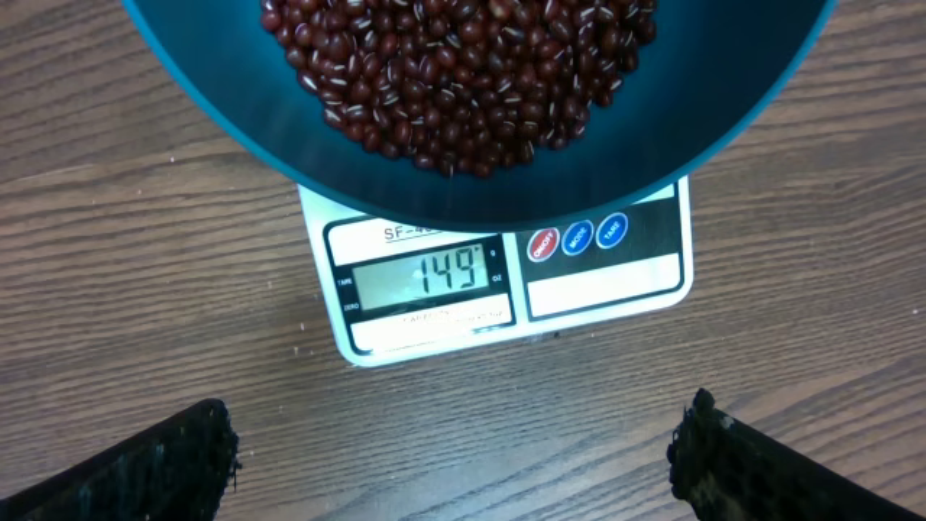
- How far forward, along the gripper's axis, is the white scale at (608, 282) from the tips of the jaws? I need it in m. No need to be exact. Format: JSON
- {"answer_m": 0.10}
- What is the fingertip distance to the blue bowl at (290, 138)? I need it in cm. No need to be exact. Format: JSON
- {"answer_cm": 8}
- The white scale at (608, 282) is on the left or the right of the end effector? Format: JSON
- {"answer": "right"}
